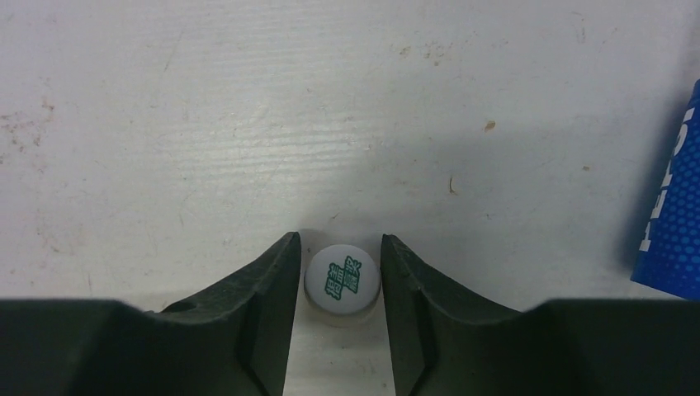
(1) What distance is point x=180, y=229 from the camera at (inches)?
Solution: The depth is 6.2 in.
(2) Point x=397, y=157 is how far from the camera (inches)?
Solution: Close to 5.9 in.
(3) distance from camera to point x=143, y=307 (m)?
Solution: That's 0.160 m.
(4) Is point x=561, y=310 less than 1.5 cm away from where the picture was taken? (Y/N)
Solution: N
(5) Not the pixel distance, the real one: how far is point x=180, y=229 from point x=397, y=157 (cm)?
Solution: It's about 10.0 cm.
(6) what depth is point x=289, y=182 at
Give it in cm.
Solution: Close to 15.3 cm.
